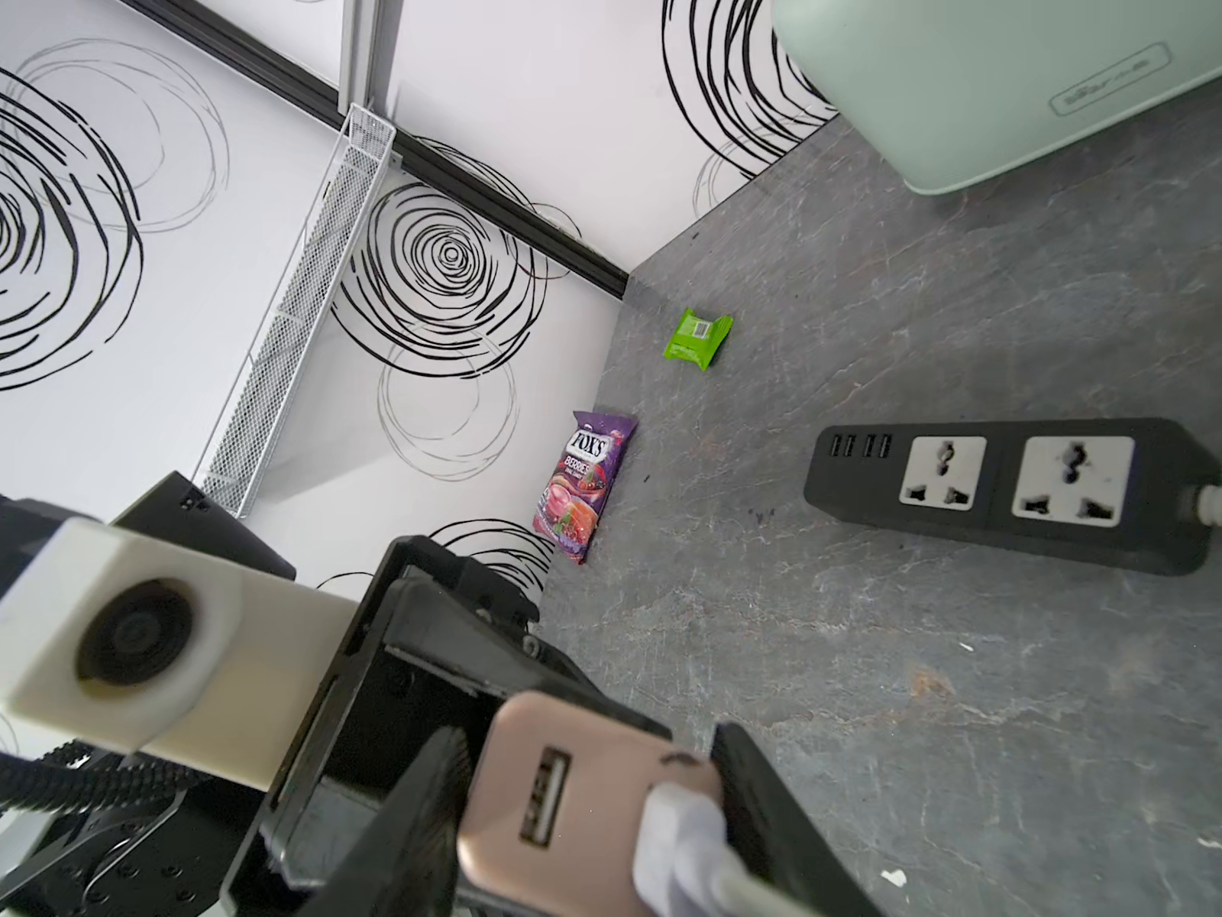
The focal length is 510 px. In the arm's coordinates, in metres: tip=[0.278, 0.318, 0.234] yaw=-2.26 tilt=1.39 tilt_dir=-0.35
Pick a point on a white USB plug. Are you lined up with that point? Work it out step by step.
White USB plug: pixel (681, 849)
Spot straight below the gripper: (1151, 847)
Gap right in the picture: about 0.021 m (measured in the arm's xy plane; from this camera angle, the point appears left of the landing spot)
Gap up in the picture: about -0.016 m
Picture right, in the arm's axes = (cos(yaw), sin(yaw)) = (cos(-2.26), sin(-2.26)) = (-0.636, -0.772)
Picture up, in the arm's axes = (-sin(yaw), cos(yaw)) = (0.772, -0.636)
Move = gap right * picture right + gap up * picture up = 0.021 * (-0.636, -0.772) + (-0.016) * (0.772, -0.636) = (-0.026, -0.006) m
Goal = tip + move = (0.278, 0.318) + (-0.026, -0.006) = (0.252, 0.312) m
Length of the move = sqrt((-0.026)^2 + (-0.006)^2) = 0.027 m
Lined up (within 0.02 m)? 0.027 >= 0.02, so no
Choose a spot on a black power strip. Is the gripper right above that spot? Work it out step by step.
Black power strip: pixel (1013, 491)
Spot straight below the gripper: (1151, 847)
Gap right in the picture: about 0.030 m (measured in the arm's xy plane; from this camera angle, the point appears left of the landing spot)
Gap up in the picture: about 0.113 m
Picture right, in the arm's axes = (cos(yaw), sin(yaw)) = (cos(-2.26), sin(-2.26)) = (-0.636, -0.772)
Picture up, in the arm's axes = (-sin(yaw), cos(yaw)) = (0.772, -0.636)
Move = gap right * picture right + gap up * picture up = 0.030 * (-0.636, -0.772) + 0.113 * (0.772, -0.636) = (0.068, -0.095) m
Goal = tip + move = (0.278, 0.318) + (0.068, -0.095) = (0.346, 0.223) m
Length of the move = sqrt(0.068^2 + (-0.095)^2) = 0.117 m
Lined up (within 0.02 m)? 0.117 >= 0.02, so no
